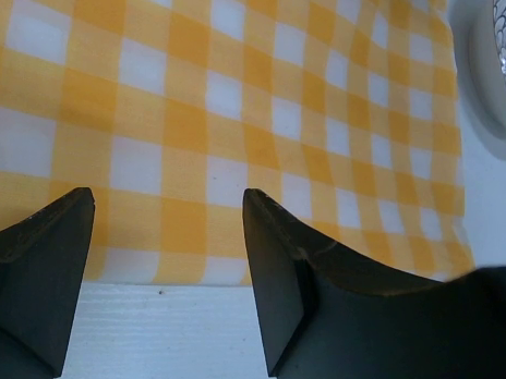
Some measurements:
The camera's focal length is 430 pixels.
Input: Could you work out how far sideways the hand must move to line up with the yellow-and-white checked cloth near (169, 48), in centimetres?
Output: left by 0.5
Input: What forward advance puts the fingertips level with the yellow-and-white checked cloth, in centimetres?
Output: 10.0
